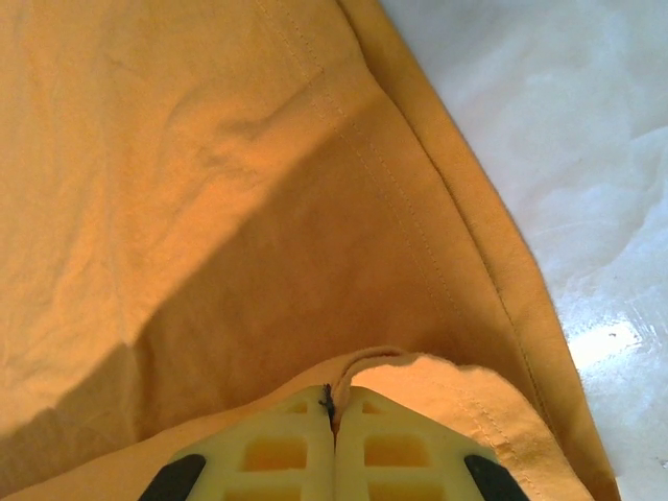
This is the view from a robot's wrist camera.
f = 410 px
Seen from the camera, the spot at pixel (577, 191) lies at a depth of 13.0cm.
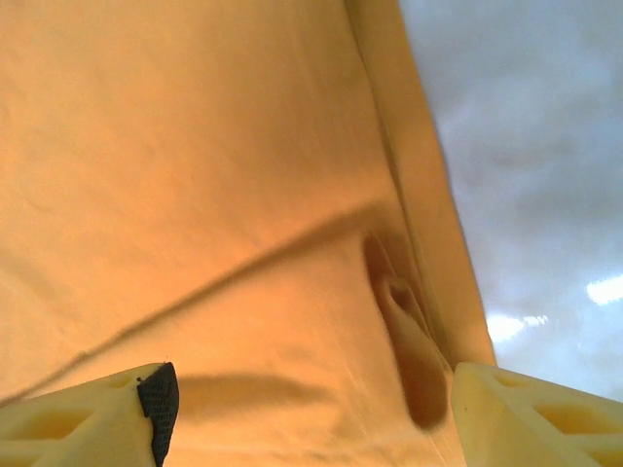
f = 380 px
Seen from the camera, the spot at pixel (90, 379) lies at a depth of 22.4cm.
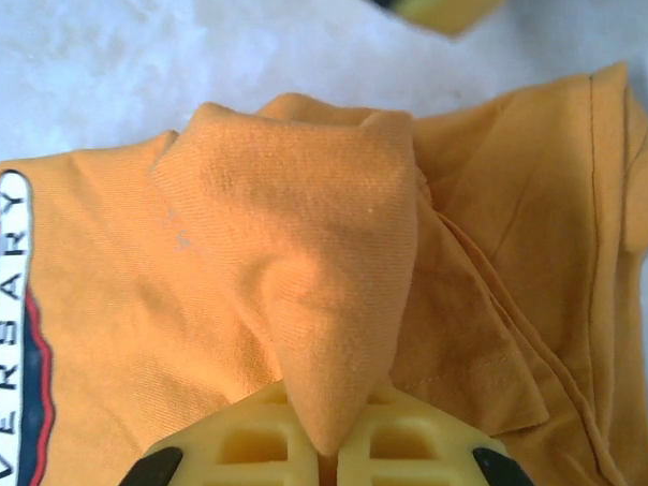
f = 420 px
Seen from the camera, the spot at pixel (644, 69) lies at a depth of 13.9cm.
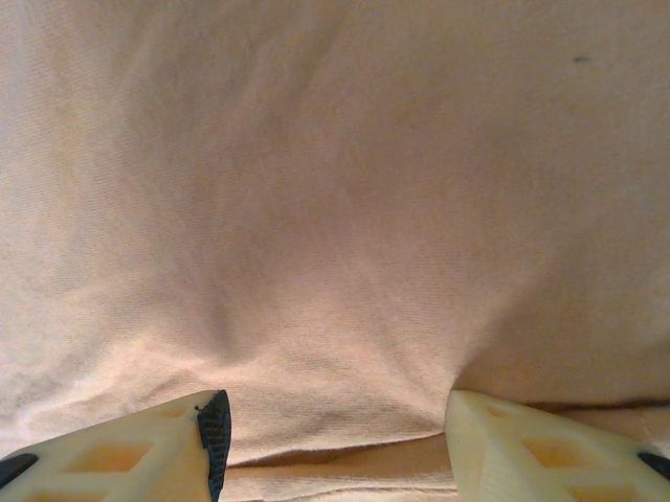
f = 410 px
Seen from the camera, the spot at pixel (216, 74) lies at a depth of 7.4cm.
